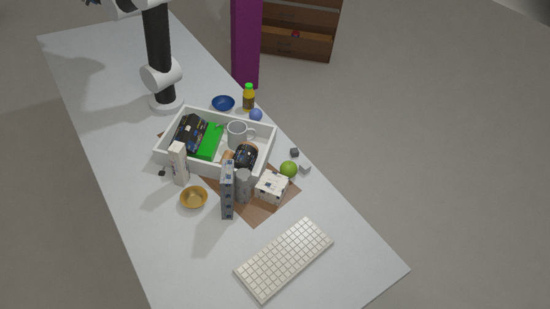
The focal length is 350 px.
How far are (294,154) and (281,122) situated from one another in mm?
1310

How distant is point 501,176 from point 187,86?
7.145 ft

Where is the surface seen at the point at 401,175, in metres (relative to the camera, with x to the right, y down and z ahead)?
(0.845, 0.142, 2.348)

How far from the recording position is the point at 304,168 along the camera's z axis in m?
1.261

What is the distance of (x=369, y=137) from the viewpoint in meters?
2.578

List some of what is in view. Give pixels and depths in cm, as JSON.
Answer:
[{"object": "box", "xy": [271, 187], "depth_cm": 116.1}, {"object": "keyboard", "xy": [282, 259], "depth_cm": 103.6}, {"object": "can", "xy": [242, 186], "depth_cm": 109.3}]

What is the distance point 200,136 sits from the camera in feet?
3.990

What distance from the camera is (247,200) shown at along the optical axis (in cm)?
116.4

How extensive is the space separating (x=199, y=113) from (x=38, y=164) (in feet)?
4.677

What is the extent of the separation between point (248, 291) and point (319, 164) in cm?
145.9

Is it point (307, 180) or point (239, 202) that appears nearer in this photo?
point (239, 202)

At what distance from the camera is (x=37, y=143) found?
2282 millimetres

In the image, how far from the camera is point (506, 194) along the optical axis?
2.310 metres

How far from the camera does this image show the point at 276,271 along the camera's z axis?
39.72 inches

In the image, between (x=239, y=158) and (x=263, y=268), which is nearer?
(x=263, y=268)

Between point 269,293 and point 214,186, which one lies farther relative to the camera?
point 214,186

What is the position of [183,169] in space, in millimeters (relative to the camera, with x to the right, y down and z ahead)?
(-300, 49, 1144)

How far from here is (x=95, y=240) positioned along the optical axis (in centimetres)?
186.2
